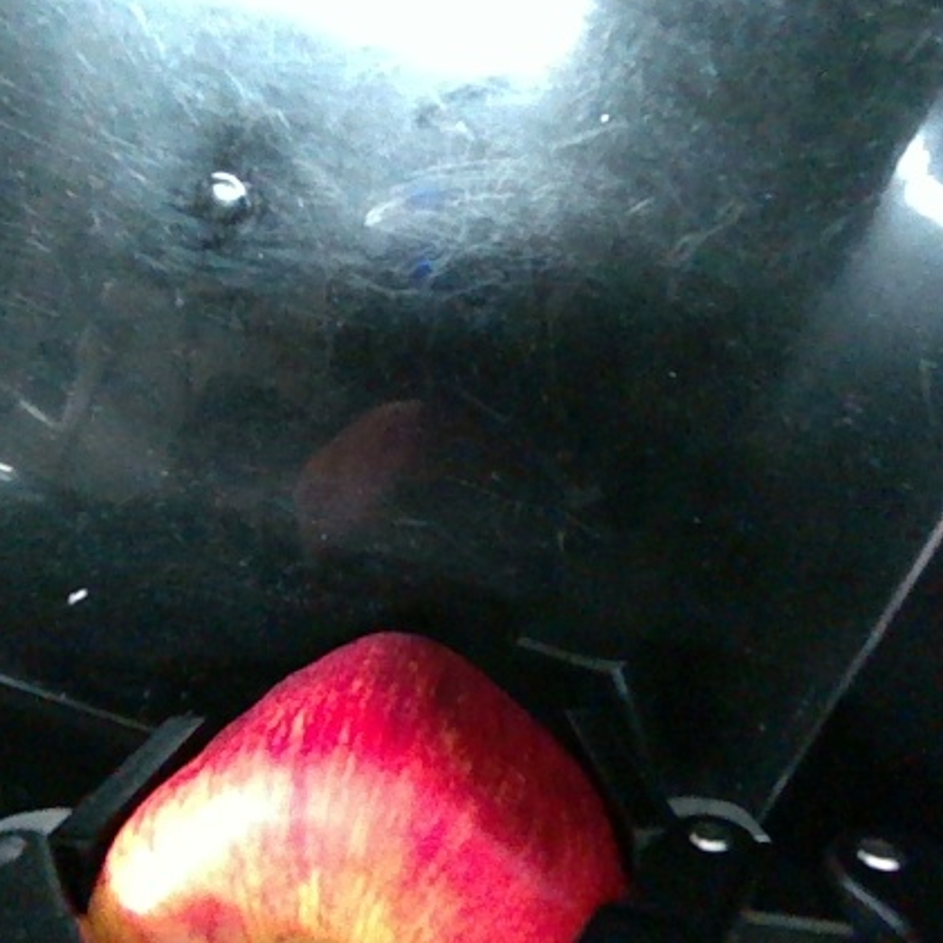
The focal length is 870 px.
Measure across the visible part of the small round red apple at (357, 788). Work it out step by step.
True size ≈ 5.9 cm
Endpoints: (158, 788), (596, 788)
Apparent size = 596 − 158 = 438 px
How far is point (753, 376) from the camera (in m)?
0.162
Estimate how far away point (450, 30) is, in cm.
14.4
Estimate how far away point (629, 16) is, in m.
0.144
